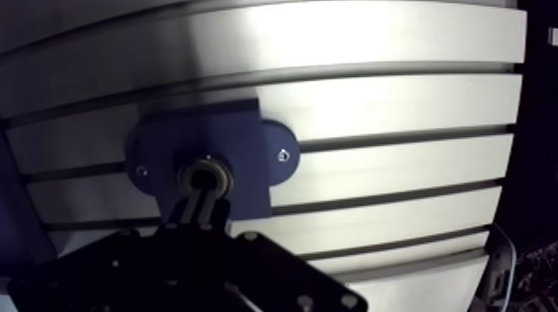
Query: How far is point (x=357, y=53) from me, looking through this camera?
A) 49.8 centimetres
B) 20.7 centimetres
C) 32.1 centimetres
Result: B)
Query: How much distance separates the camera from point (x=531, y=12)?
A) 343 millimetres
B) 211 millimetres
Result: B)
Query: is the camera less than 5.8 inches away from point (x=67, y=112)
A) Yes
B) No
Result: B)
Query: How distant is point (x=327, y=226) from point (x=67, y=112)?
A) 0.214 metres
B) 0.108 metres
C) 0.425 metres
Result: A)
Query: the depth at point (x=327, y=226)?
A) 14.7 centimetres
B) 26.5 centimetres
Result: B)
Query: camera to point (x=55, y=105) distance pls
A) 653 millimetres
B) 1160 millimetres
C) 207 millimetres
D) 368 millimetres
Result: C)
